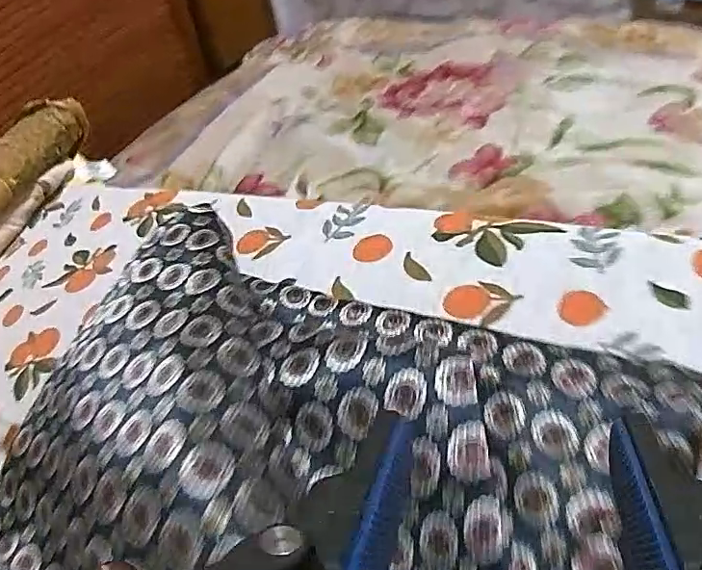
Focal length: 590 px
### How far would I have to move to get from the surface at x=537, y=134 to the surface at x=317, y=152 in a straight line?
32.9 centimetres.

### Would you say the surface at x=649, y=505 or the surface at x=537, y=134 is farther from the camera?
The surface at x=537, y=134.

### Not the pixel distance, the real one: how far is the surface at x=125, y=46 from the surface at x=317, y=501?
128.4 centimetres.

